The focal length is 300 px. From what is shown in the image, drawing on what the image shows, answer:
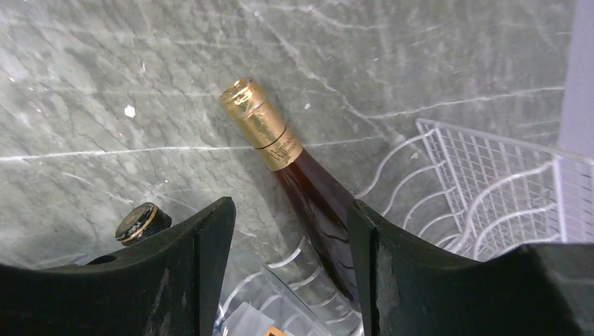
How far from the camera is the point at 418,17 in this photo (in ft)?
0.886

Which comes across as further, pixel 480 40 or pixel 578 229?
pixel 480 40

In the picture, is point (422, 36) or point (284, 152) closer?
point (284, 152)

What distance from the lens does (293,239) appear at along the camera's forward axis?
0.960 ft

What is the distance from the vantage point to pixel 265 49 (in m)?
0.225

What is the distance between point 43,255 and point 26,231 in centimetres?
2.1

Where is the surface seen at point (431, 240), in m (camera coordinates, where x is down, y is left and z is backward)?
(0.092, -0.161, -0.377)

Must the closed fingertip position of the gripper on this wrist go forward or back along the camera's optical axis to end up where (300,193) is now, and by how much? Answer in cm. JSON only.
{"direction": "forward", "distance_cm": 7.8}

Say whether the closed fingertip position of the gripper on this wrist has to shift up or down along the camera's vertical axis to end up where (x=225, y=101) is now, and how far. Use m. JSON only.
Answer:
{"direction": "up", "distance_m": 0.060}

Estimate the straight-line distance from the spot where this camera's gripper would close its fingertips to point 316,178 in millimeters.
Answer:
76

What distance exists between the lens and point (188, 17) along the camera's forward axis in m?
0.198

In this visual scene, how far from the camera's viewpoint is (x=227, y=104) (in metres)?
0.195

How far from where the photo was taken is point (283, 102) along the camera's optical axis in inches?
9.61

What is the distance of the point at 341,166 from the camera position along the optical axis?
288 millimetres

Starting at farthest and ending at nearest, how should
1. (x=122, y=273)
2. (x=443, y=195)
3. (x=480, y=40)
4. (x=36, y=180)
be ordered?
1. (x=443, y=195)
2. (x=480, y=40)
3. (x=36, y=180)
4. (x=122, y=273)

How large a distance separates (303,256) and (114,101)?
20.8 centimetres

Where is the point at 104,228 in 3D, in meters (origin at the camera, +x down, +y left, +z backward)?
(0.045, 0.144, -0.219)

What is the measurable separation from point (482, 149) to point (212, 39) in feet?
0.749

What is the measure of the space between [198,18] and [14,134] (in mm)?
132

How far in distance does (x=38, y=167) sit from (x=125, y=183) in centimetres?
5.0

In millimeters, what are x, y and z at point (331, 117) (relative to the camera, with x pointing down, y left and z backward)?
(-43, -25, -267)

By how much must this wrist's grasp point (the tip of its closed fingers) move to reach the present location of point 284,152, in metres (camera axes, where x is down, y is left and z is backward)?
(-0.028, 0.007, -0.058)

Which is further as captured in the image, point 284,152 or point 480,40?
point 480,40

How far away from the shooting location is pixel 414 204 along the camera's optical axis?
1.128ft

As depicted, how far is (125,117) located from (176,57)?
0.053 metres

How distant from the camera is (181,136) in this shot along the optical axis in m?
0.220

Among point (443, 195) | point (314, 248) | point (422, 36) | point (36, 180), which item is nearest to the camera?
point (36, 180)
